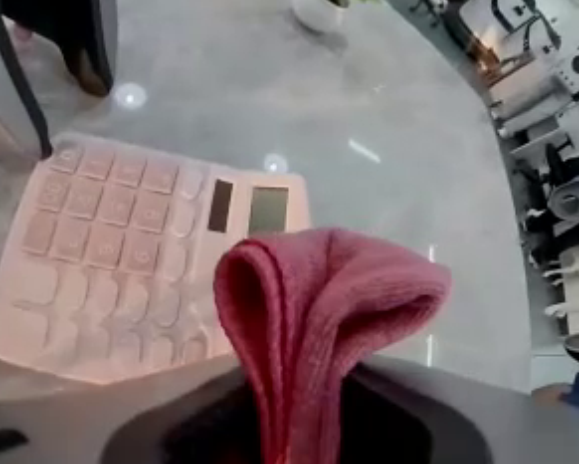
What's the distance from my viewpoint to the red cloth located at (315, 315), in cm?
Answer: Roughly 7.5 cm from the viewpoint.
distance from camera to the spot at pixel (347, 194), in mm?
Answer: Roughly 245 mm from the viewpoint.
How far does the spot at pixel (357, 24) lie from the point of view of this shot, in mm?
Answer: The depth is 345 mm.
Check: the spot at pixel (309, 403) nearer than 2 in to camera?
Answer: Nope
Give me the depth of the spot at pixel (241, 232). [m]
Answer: Roughly 0.158 m from the viewpoint.
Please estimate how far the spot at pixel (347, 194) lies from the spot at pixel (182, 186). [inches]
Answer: That's roughly 5.5 in.
